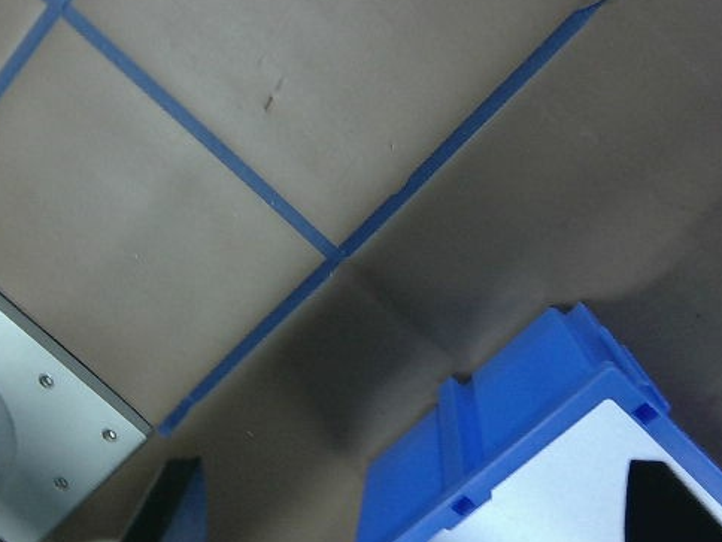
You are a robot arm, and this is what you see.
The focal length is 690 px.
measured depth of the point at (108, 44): 0.43 metres.
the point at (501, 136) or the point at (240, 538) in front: The point at (501, 136).
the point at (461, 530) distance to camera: 0.47 metres.
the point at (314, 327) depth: 0.47 metres.
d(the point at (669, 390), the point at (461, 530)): 0.17 metres.
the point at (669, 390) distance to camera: 0.46 metres.
